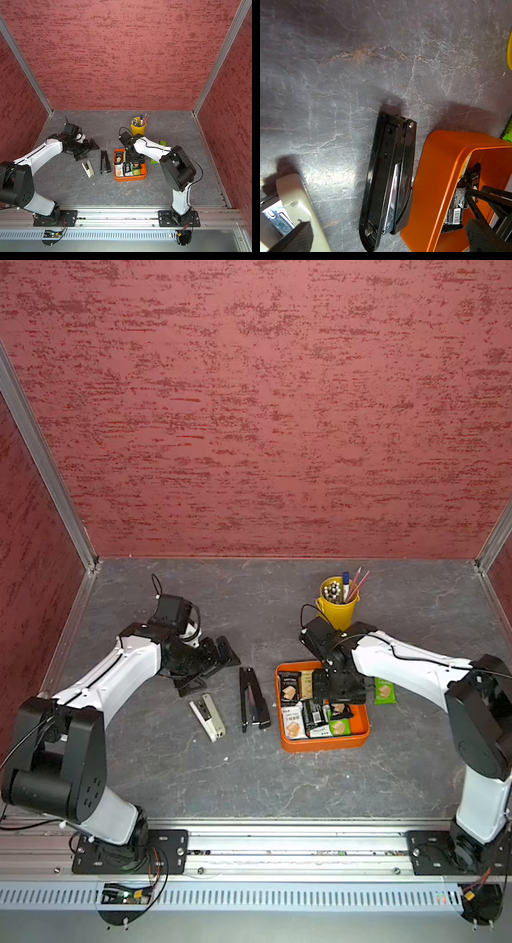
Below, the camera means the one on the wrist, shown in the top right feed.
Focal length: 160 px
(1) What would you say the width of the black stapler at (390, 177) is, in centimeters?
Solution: I'd put it at 5.6 cm.
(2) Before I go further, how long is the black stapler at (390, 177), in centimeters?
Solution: Maybe 13.0 cm.
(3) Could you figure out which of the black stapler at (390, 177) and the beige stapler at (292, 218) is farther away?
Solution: The black stapler is the farther one.
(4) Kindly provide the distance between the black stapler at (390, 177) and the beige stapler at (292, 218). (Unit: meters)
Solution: Close to 0.091 m.
